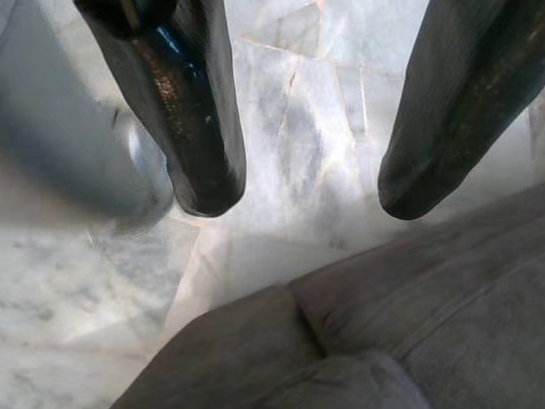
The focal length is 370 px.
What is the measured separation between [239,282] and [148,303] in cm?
15.7

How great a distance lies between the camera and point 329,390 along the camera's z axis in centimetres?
17.9

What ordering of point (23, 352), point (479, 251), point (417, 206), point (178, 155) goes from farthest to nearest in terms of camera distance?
point (23, 352) → point (479, 251) → point (417, 206) → point (178, 155)

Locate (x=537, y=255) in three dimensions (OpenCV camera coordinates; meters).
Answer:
(0.207, 0.040, 0.280)

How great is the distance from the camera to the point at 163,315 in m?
0.640

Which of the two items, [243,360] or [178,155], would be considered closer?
[178,155]

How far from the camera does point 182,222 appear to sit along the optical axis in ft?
2.106

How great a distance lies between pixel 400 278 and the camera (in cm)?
29.5

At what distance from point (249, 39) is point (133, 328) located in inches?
21.18

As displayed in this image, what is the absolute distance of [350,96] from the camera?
663 mm

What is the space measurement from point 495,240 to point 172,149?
319mm

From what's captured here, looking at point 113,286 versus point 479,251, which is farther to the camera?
point 113,286

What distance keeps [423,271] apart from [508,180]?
54.8 cm

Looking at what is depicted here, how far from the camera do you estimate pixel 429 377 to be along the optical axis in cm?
23.7

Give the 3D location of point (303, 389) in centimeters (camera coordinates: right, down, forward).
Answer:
(1.6, 9.2, 18.3)

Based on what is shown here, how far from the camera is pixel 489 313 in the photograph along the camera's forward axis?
255 millimetres

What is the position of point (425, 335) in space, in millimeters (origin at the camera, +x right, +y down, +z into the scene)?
(106, 91, 252)

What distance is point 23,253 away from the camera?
620mm

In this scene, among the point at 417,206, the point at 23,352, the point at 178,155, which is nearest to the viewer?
the point at 178,155

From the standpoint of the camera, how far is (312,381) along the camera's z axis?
0.187 meters

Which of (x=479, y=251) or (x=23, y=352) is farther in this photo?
(x=23, y=352)

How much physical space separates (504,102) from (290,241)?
606 millimetres

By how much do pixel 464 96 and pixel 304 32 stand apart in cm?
66.0
